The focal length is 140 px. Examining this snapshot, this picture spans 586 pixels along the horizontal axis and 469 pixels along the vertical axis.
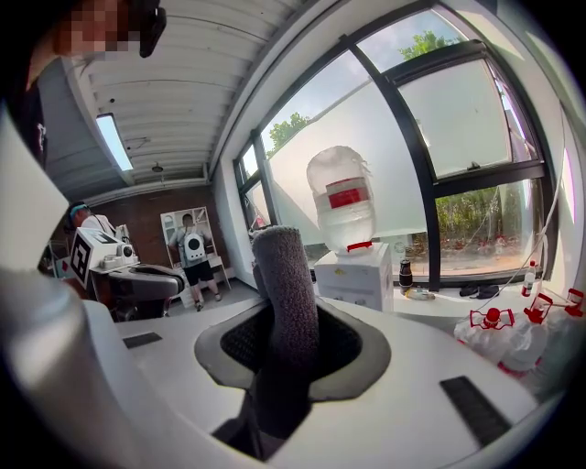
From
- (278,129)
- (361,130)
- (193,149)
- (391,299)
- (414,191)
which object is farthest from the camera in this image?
(193,149)

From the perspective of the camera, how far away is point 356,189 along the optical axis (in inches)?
20.12

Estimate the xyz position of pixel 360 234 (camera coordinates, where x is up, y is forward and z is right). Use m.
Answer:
(-0.012, 0.536, 0.274)

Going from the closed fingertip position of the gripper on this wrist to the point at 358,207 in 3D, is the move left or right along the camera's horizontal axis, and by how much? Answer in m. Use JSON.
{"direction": "right", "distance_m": 0.264}

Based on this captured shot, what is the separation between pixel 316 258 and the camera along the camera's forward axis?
1.63 metres

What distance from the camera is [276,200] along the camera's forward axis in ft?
6.36

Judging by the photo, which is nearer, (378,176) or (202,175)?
(378,176)

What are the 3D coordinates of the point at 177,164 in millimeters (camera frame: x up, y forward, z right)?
(1422, 2235, -2436)

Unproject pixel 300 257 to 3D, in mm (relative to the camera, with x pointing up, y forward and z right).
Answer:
(-16, 84, 5)

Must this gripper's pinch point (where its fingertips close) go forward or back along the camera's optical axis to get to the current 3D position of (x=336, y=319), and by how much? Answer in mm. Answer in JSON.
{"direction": "back", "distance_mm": 33}

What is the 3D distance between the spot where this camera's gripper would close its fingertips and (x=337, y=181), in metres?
0.52

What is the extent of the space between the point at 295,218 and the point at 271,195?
51.8 cm

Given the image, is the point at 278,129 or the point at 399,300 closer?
the point at 399,300

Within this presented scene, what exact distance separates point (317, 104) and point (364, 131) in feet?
1.99

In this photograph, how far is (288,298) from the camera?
78mm

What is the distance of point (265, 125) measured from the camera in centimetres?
170.8

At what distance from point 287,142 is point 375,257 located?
5.279 ft

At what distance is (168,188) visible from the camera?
2407mm

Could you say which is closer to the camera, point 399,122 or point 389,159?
point 399,122

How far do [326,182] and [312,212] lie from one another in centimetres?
94.4

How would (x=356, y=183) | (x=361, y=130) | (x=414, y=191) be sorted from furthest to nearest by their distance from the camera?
(x=361, y=130)
(x=414, y=191)
(x=356, y=183)

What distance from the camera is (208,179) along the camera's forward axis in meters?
2.96

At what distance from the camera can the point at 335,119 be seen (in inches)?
39.57

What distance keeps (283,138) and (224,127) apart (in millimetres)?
1009

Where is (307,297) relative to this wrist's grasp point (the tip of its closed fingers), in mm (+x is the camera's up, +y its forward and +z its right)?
(13, -26, 15)

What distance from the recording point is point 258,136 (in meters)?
1.87

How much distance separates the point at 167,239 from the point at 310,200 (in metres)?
3.01
